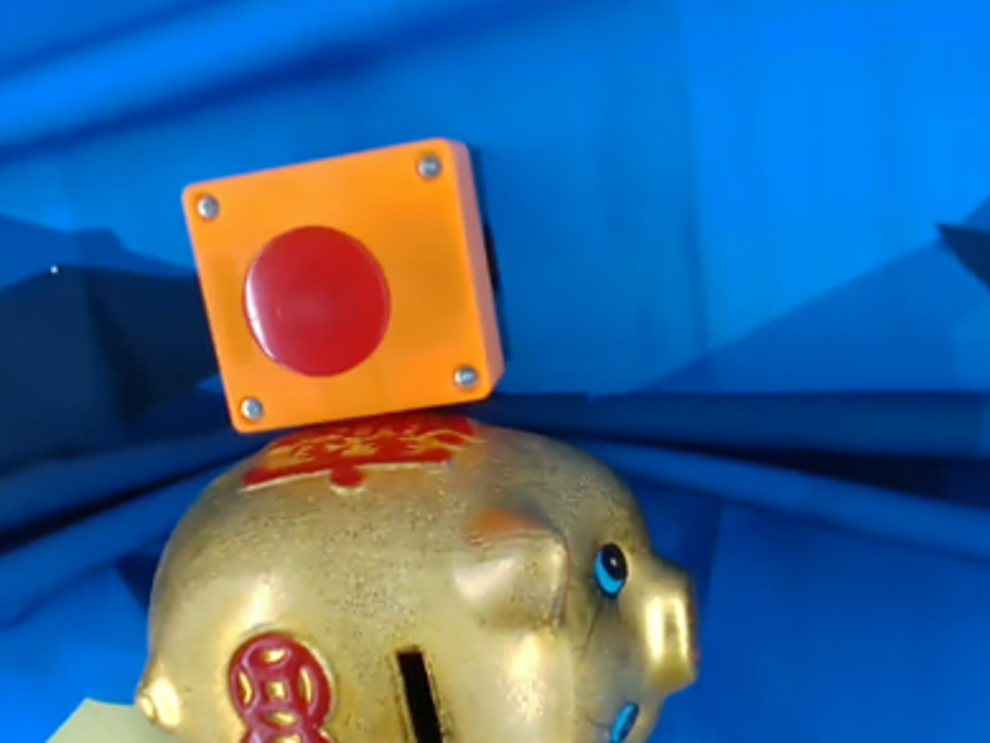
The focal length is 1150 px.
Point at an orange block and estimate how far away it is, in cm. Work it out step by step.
Location: (337, 243)
Opposite edges: (207, 314), (487, 263)
Apparent size = sqrt((487 - 207)**2 + (314 - 263)**2) = 285 px
Actual size ~ 8.1 cm
Depth = focal length * actual size / apparent size = 1150 * 8.1 / 285 = 32.7 cm
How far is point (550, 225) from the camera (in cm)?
37.2
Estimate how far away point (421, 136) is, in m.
0.372
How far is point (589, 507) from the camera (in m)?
0.311
